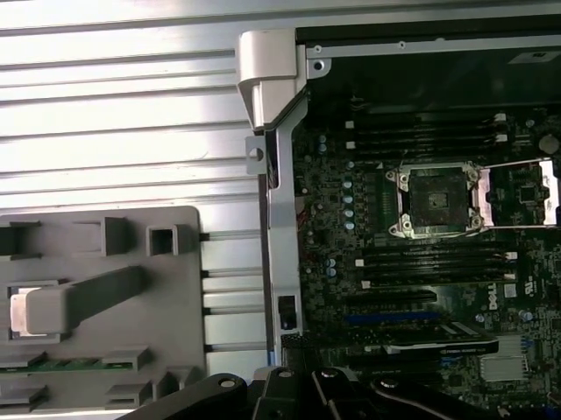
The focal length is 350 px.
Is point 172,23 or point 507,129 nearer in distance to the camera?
point 507,129

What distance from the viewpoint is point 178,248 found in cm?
33.2

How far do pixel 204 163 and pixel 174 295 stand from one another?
145 millimetres

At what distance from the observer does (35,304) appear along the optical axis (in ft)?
0.748

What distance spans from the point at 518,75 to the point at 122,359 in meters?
0.430

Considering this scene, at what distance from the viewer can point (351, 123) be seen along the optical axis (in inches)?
13.20

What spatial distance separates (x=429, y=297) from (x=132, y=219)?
31.9 centimetres

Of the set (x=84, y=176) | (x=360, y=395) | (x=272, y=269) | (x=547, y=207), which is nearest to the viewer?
(x=360, y=395)

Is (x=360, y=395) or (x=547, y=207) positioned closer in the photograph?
(x=360, y=395)

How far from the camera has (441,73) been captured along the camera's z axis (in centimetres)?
24.8

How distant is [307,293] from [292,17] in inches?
11.73

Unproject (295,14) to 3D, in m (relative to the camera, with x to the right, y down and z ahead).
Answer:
(0.019, -0.219, 0.378)

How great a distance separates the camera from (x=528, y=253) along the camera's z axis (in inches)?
13.67

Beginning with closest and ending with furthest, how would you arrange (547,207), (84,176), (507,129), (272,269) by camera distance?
(272,269), (547,207), (507,129), (84,176)

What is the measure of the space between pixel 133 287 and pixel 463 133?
1.211 feet

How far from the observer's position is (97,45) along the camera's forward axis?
38.1 cm

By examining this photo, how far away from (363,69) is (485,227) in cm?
21.8

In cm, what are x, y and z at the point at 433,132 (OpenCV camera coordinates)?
(15.6, -8.2, 35.0)

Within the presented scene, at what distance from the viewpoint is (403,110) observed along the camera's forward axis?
34.9 centimetres

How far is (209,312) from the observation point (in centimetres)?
37.1

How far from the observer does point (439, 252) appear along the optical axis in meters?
0.347

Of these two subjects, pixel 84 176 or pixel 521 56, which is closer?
pixel 521 56

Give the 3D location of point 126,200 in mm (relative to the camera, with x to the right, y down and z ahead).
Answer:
(-165, -14, 377)
